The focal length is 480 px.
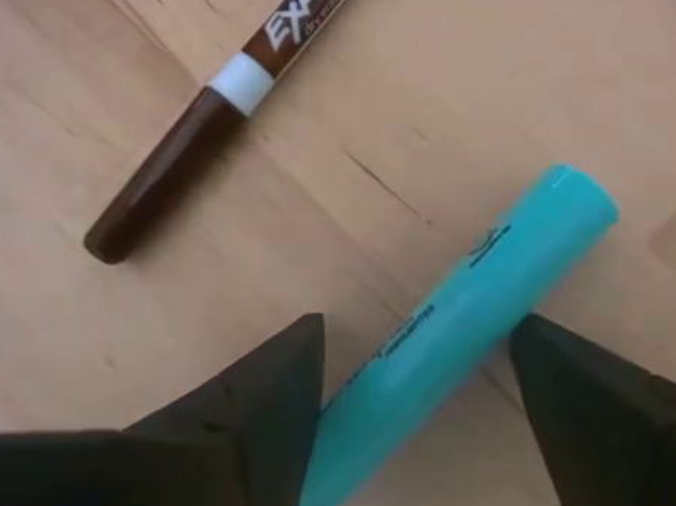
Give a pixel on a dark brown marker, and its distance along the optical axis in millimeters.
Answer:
(219,109), 111 millimeters

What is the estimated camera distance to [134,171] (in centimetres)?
12.2

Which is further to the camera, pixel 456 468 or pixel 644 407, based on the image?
pixel 456 468

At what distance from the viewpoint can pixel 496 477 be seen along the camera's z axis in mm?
104

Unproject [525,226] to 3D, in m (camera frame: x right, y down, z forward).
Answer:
(0.037, -0.005, 0.091)

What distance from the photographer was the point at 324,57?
4.60 inches

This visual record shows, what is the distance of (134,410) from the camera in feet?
0.39

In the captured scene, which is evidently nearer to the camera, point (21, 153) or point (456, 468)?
point (456, 468)

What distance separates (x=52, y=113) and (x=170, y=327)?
6.2 centimetres

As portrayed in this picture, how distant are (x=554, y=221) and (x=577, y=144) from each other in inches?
1.15

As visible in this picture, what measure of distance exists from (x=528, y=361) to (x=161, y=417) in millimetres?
70

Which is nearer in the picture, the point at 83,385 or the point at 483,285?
the point at 483,285

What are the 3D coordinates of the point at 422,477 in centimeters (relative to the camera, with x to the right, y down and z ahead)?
(1.9, 5.0, 10.7)

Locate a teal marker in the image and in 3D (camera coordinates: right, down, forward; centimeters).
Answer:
(458, 339), at (2.3, 1.7, 9.2)

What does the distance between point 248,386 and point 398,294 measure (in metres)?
0.05

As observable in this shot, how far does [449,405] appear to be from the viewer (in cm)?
10.7

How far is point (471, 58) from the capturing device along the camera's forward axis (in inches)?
4.39

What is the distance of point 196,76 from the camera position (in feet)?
0.40

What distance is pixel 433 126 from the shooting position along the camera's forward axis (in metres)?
0.11
